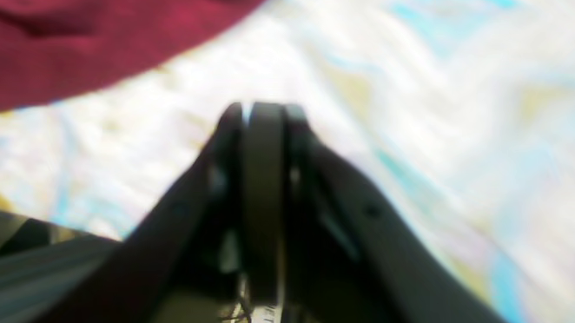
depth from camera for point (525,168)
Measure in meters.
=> That's 0.136 meters.
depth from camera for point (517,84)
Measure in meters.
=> That's 0.136 meters.
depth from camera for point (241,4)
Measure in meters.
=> That's 0.164 meters.
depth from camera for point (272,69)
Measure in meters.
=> That's 0.162 meters.
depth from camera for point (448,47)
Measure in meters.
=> That's 0.142 meters.
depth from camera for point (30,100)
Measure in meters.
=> That's 0.202 meters.
